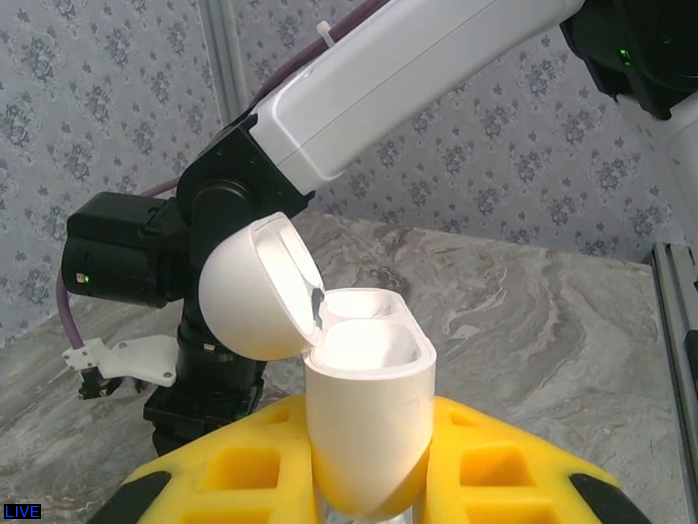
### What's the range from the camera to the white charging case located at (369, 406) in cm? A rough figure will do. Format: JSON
{"value_cm": 6}

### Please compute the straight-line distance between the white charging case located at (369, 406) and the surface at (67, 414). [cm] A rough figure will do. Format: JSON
{"value_cm": 50}

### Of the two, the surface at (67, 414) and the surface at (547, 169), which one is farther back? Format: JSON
{"value": "surface at (547, 169)"}

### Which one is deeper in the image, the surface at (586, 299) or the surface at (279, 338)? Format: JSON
{"value": "surface at (586, 299)"}

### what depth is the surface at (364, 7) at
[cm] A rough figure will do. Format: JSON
{"value_cm": 23}

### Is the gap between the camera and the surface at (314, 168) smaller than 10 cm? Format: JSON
{"value": false}

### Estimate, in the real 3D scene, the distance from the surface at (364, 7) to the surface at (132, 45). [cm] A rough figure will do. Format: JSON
{"value_cm": 57}

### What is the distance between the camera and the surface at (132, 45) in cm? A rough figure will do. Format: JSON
{"value_cm": 67}

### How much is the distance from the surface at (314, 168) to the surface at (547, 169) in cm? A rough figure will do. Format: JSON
{"value_cm": 54}

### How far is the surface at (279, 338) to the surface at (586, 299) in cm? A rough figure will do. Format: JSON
{"value_cm": 58}

